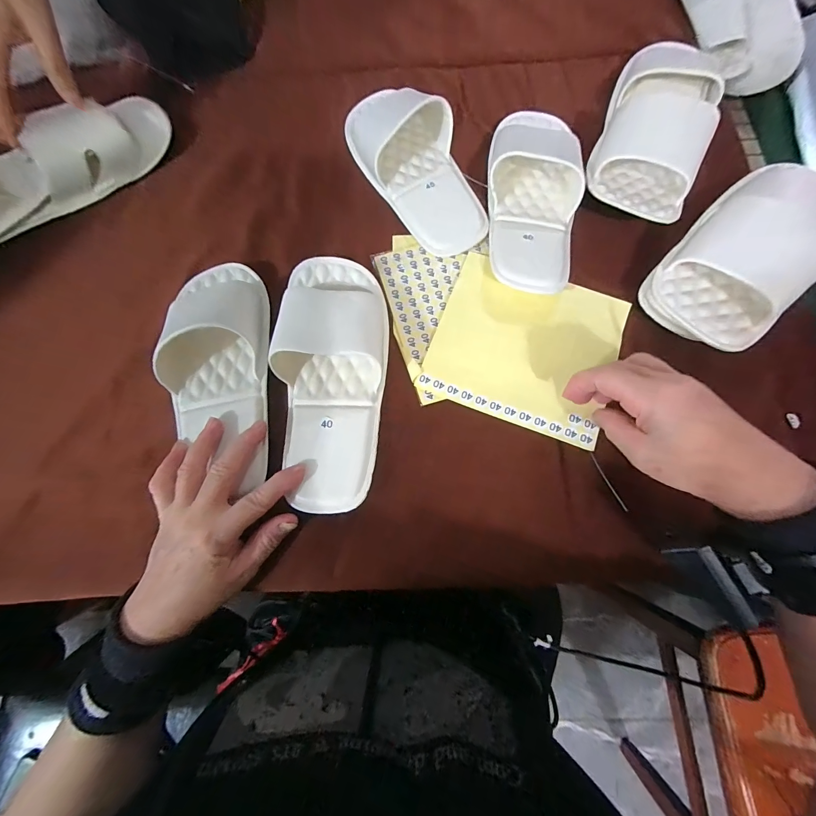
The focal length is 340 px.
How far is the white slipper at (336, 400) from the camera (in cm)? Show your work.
Edges: (328, 257), (328, 514)
Real size across the view ≈ 22.4 cm
Size in pixels = 514 - 257 = 257 px
Distance = focal length * real size / size in pixels = 340 * 22.4 / 257 = 29.6 cm
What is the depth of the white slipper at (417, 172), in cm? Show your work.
Edges: (387, 89), (442, 257)
Real size across the view ≈ 18.9 cm
Size in pixels = sqrt((442 - 387)^2 + (257 - 89)^2) = 177 px
Distance = focal length * real size / size in pixels = 340 * 18.9 / 177 = 36.3 cm
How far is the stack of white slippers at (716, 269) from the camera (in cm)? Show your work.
Edges: (661, 325), (815, 171)
Real size across the view ≈ 20.3 cm
Size in pixels = sqrt((815 - 661)^2 + (325 - 171)^2) = 218 px
Distance = focal length * real size / size in pixels = 340 * 20.3 / 218 = 31.7 cm
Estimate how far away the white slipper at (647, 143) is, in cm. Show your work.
Edges: (689, 45), (626, 213)
Real size across the view ≈ 18.9 cm
Size in pixels = sqrt((689 - 626)^2 + (213 - 45)^2) = 179 px
Distance = focal length * real size / size in pixels = 340 * 18.9 / 179 = 35.9 cm
